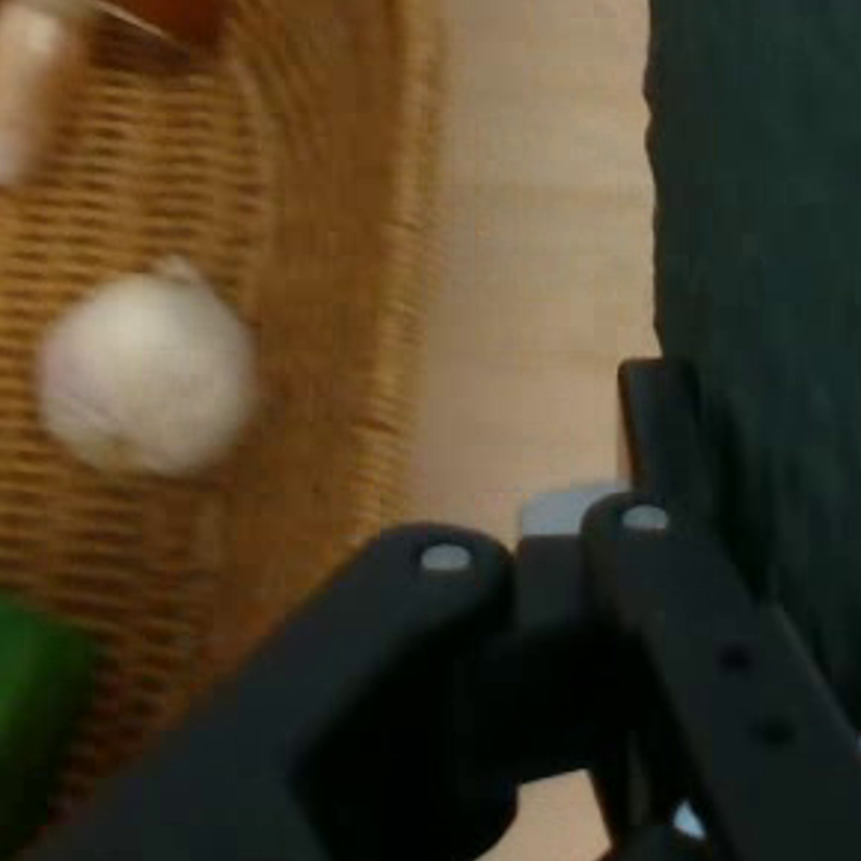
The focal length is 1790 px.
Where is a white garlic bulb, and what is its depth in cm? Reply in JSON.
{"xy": [149, 366], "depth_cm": 39.1}
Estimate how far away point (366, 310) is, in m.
0.391
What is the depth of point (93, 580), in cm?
42.0
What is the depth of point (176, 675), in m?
0.410
